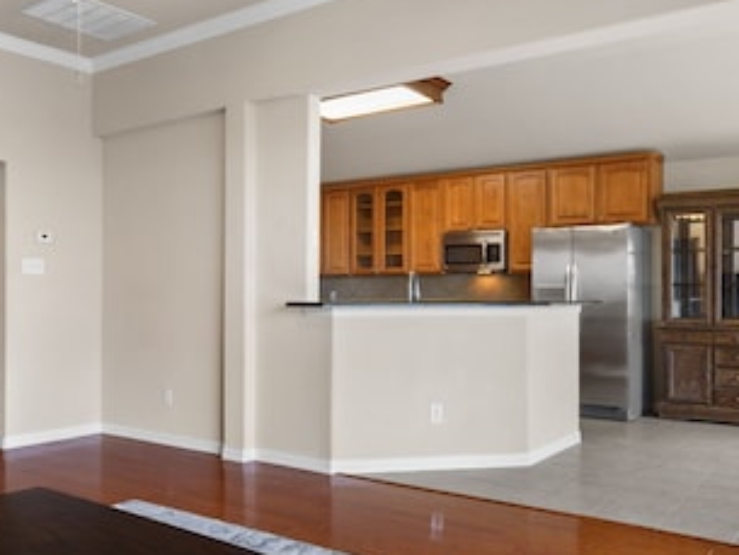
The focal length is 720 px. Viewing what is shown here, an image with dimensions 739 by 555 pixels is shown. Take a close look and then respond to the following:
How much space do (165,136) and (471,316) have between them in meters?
2.74

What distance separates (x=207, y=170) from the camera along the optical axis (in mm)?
5303

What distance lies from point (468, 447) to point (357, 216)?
4185 mm

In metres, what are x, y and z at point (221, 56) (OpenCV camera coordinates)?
(-1.02, -1.52, 5.05)

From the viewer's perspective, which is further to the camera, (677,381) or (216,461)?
(677,381)

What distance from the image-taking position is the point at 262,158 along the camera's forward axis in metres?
4.92

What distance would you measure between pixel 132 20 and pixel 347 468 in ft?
10.9

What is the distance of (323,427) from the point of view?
4576 millimetres

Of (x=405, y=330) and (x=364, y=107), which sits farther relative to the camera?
(x=364, y=107)

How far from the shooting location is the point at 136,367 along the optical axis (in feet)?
18.8

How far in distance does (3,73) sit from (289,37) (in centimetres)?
229

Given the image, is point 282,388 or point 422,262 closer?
point 282,388

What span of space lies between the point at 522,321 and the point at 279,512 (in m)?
1.97

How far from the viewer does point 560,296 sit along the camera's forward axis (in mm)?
6763

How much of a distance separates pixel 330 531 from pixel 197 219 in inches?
107

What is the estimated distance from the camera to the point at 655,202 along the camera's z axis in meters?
6.55

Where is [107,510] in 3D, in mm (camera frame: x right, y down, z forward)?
(-855, 765, 2377)

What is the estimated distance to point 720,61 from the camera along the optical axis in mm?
5372

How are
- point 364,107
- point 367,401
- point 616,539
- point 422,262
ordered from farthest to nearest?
point 422,262 → point 364,107 → point 367,401 → point 616,539

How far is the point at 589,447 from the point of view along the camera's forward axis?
17.1 feet

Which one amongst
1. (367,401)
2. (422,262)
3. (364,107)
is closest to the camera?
(367,401)

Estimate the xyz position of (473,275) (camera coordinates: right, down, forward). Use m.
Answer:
(1.13, -0.02, 7.69)

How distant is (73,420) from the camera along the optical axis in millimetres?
5780
